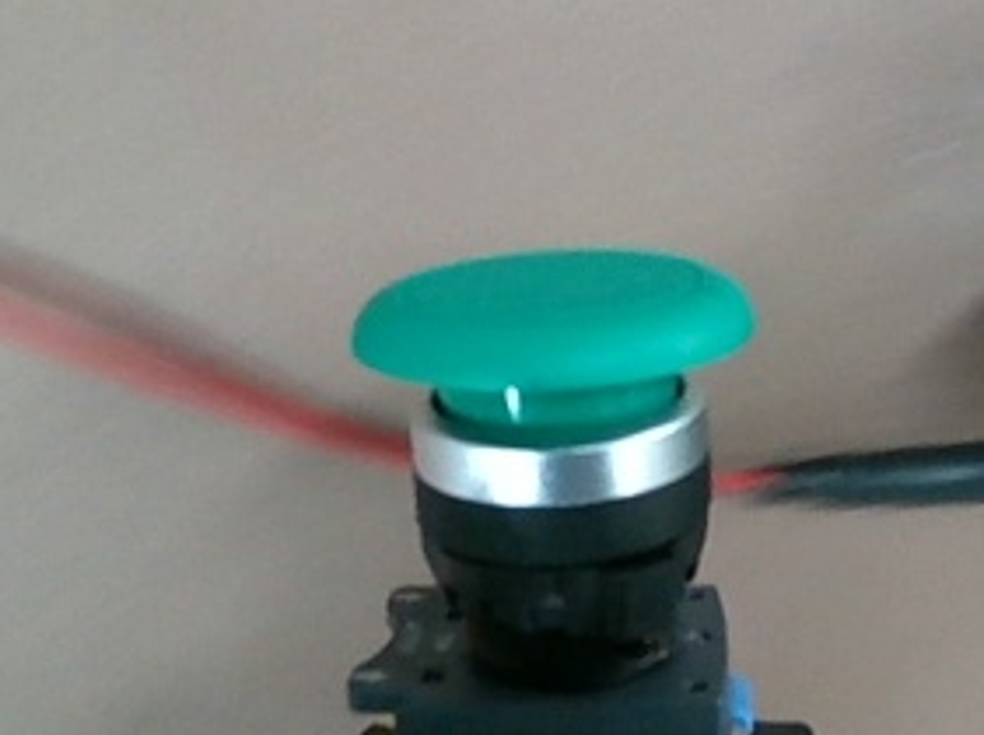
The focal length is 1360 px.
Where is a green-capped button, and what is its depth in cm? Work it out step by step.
Position in the image: (548, 344)
Opposite edges: (370, 365), (750, 327)
Apparent size = √((750 - 370)² + (365 - 327)²) = 382 px
Actual size ≈ 3.7 cm
Distance from the camera = focal length × actual size / apparent size = 1360 × 3.7 / 382 = 13.2 cm
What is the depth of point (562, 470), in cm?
12.7
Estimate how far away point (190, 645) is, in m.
0.240
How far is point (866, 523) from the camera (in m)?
0.245
